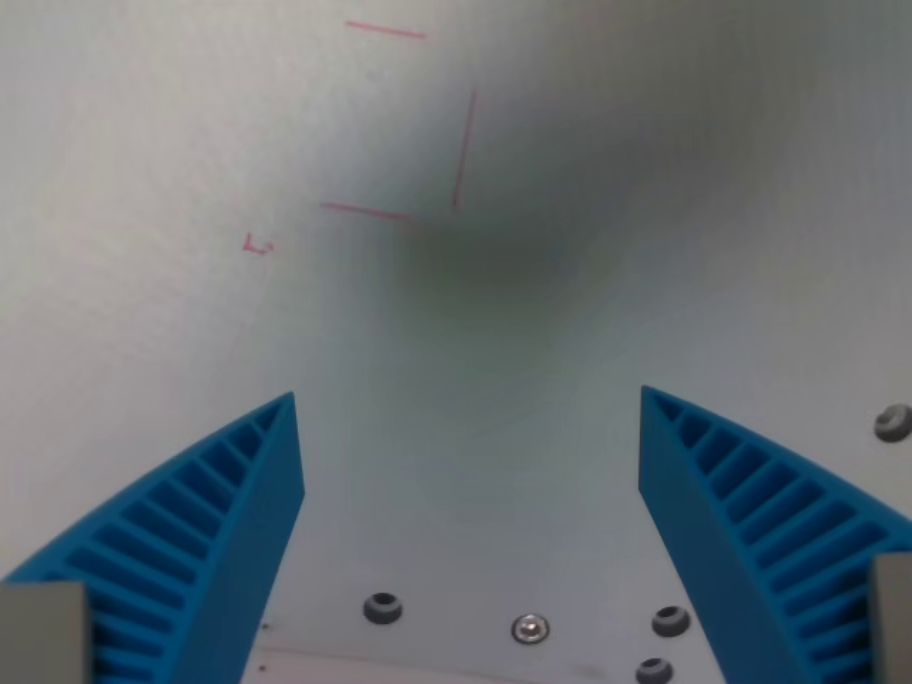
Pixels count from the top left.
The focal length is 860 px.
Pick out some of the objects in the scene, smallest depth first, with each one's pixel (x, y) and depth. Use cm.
black rubber grommet: [381, 609], 40.2 cm
silver metal screw: [527, 629], 40.8 cm
black rubber grommet: [667, 623], 40.8 cm

